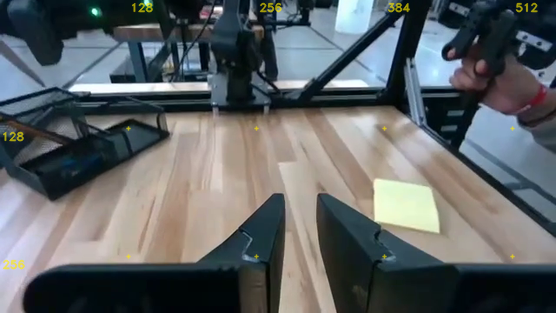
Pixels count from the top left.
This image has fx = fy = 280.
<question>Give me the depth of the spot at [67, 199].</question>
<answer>About 36.4 centimeters.</answer>
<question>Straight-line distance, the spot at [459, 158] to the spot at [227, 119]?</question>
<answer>About 44.2 centimeters.</answer>
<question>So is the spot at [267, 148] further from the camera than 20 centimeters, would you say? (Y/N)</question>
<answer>Y.</answer>
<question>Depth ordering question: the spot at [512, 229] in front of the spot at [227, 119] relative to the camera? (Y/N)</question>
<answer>Y.</answer>
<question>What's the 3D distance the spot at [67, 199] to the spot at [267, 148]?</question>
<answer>About 29.6 centimeters.</answer>
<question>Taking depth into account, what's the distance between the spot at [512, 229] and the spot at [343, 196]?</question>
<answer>About 21.5 centimeters.</answer>
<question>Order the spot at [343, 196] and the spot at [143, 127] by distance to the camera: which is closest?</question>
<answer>The spot at [343, 196].</answer>
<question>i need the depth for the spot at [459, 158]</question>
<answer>About 49.5 centimeters.</answer>
